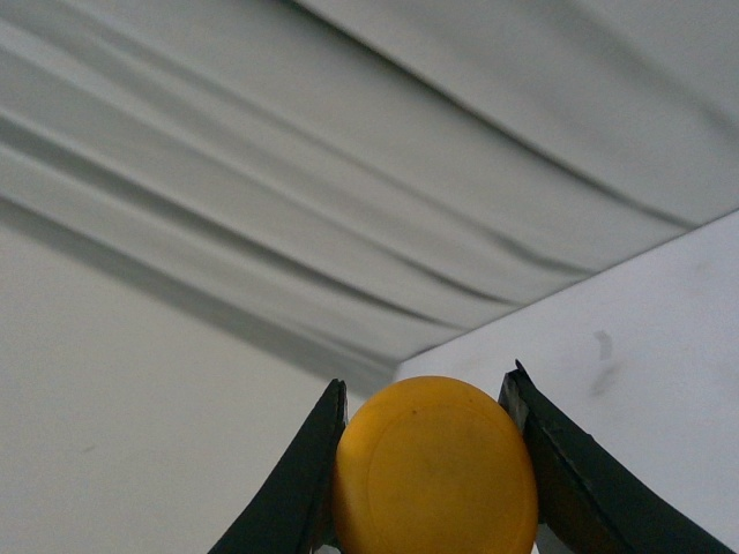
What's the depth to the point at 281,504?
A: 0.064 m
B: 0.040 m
A
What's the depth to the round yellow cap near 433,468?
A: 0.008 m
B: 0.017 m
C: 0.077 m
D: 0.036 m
C
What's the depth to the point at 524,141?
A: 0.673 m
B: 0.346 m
B
